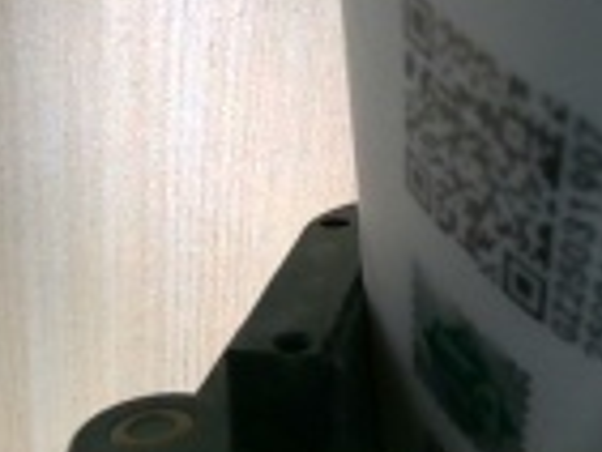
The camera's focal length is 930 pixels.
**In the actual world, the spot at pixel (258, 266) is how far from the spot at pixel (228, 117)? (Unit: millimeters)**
41

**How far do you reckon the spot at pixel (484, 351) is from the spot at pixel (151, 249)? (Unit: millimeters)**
151

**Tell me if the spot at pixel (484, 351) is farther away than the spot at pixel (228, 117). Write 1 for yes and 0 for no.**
0

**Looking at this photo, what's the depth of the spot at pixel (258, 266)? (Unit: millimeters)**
230

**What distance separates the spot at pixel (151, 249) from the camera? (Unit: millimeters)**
212

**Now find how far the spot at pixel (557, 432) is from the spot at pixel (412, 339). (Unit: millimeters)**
15

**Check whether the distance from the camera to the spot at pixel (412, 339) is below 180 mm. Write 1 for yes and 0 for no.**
1

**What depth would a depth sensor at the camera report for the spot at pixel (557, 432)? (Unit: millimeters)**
65

